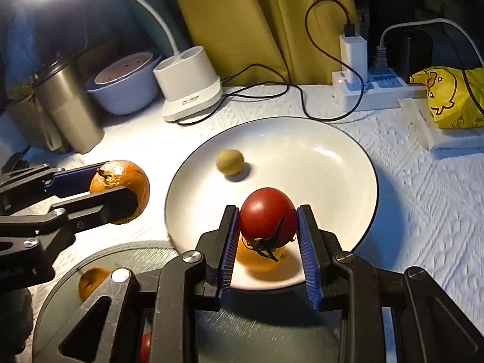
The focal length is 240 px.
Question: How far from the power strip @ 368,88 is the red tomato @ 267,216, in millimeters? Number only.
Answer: 238

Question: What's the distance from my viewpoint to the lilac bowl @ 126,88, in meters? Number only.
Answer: 0.333

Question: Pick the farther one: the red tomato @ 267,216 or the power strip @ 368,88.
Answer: power strip

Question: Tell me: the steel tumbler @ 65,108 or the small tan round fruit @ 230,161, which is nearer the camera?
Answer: small tan round fruit

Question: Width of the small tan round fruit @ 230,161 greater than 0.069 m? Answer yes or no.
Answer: no

